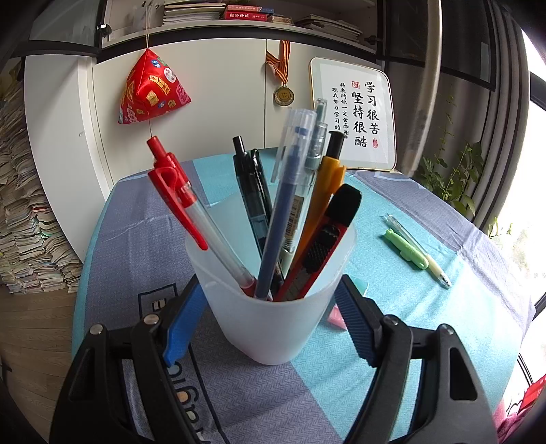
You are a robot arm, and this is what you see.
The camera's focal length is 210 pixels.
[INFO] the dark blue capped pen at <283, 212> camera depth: 3.3 in
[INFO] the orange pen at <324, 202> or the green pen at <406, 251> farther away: The green pen
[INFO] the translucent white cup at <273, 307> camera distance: 2.7 in
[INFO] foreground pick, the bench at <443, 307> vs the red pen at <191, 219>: The red pen
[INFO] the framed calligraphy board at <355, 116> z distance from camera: 14.0 in
